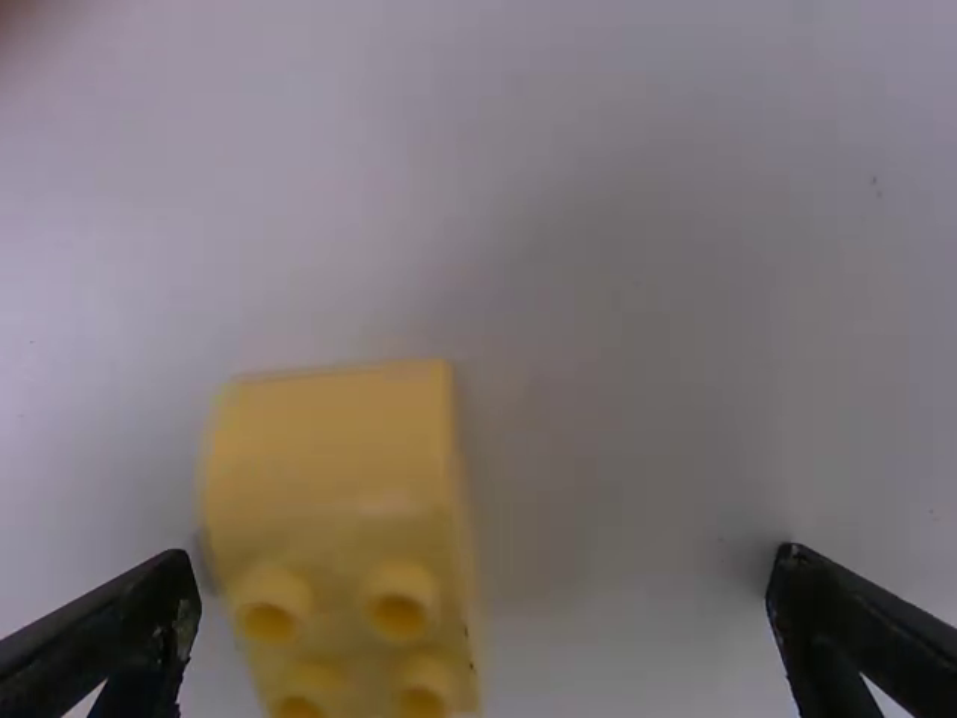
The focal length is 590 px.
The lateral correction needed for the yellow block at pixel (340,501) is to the left.
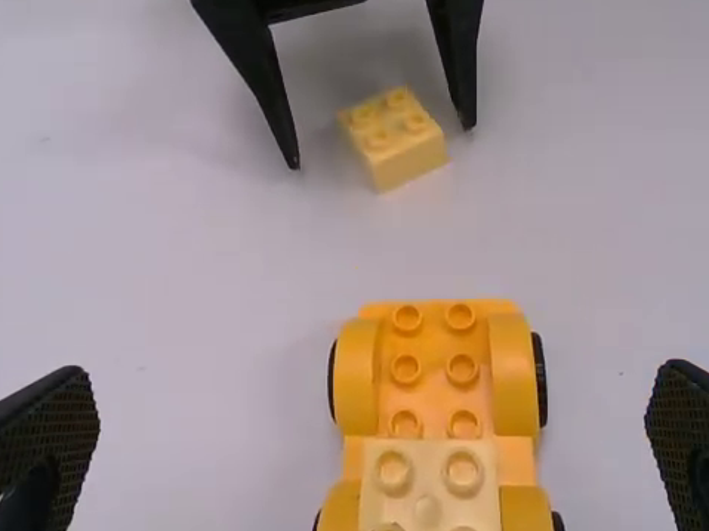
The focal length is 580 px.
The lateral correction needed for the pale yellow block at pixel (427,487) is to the right.
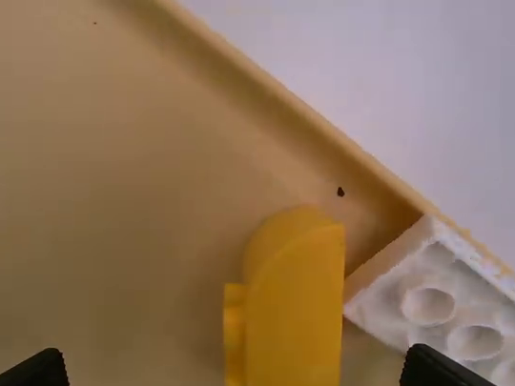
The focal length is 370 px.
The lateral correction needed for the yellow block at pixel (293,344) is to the right.
